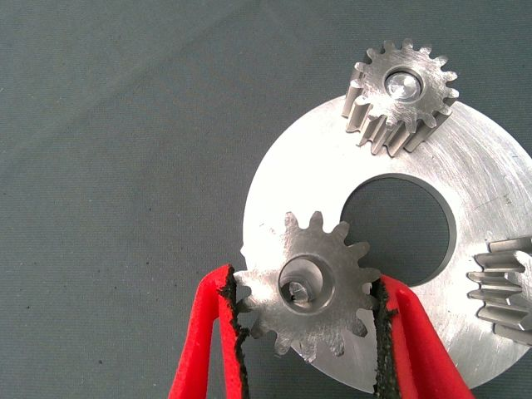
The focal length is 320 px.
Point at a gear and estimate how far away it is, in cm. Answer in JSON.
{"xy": [400, 99], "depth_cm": 12.6}
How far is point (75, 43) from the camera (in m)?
0.182
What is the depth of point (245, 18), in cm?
17.8
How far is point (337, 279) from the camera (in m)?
0.086
